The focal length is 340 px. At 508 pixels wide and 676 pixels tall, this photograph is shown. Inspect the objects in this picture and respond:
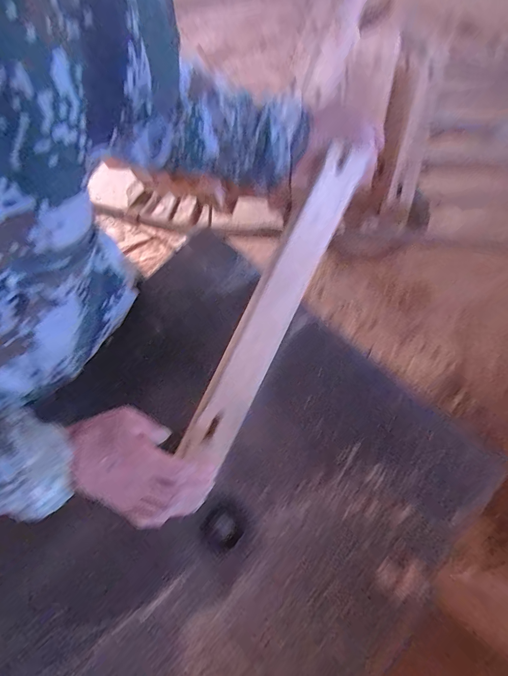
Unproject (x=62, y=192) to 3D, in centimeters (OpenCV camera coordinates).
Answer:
(-12.8, -9.8, 22.5)

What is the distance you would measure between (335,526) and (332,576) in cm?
5.7

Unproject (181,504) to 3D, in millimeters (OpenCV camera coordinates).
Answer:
(-77, 178, 358)

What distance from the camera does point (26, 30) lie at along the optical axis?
169mm

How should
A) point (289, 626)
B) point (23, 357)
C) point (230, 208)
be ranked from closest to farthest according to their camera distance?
point (23, 357) < point (289, 626) < point (230, 208)

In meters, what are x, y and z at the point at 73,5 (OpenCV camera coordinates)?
(-0.100, -0.185, 0.187)

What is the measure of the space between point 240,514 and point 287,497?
6.7cm

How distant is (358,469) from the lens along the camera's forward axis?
454mm

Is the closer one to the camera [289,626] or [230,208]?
[289,626]

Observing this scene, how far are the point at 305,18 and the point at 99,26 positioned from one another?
83.2 cm

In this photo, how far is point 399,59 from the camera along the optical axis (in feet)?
3.096

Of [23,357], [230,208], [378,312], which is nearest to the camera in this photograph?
[23,357]

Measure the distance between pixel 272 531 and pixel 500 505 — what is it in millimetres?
1083

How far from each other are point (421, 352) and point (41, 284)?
4.773 ft

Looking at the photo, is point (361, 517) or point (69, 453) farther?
point (361, 517)

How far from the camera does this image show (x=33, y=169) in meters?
0.212

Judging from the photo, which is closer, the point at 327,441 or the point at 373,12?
the point at 327,441

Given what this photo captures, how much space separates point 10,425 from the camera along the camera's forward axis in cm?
31.1

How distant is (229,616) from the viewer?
410mm

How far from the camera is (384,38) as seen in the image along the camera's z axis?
958 millimetres

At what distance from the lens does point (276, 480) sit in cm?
45.3

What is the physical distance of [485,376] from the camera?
51.86 inches

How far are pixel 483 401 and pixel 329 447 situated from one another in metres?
1.128
